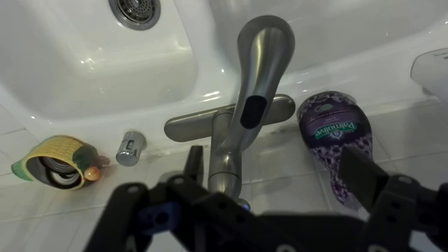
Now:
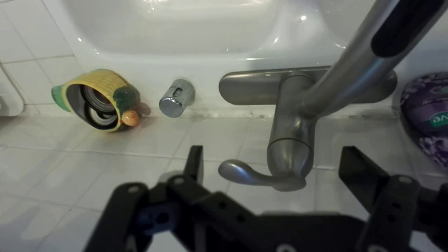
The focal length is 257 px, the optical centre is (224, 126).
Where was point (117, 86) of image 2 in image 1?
[74, 149]
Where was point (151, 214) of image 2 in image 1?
on the gripper
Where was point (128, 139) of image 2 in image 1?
[94, 192]
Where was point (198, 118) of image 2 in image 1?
[154, 158]
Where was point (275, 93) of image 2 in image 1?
[210, 128]
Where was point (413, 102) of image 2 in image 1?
[305, 120]
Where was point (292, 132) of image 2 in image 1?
[223, 167]
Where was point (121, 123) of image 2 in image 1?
[85, 180]
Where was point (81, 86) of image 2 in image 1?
[39, 157]
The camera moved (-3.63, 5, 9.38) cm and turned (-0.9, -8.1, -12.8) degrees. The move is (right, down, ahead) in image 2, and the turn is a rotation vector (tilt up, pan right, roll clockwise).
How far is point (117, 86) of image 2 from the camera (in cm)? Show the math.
Same point in image 1: (74, 149)
Lens distortion: small
Without the rotation = (74, 149) rotated by (0.9, 8.1, 12.8) degrees = (118, 116)
Disparity in y = 116 - 86 = 30 px
Pixels from centre = 116 - 126 = -10 px
Depth = (focal length * move down - pixels from centre * move ahead) / disparity = (257 * 5 - (-10) * 9.38) / 30 = (1285 - (-93.8)) / 30 = 1378.8 / 30 = 46.0 cm
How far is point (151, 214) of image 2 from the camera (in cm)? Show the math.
Same point in image 1: it moves with the camera, so can't triangulate
Estimated depth ~ 11.1 cm
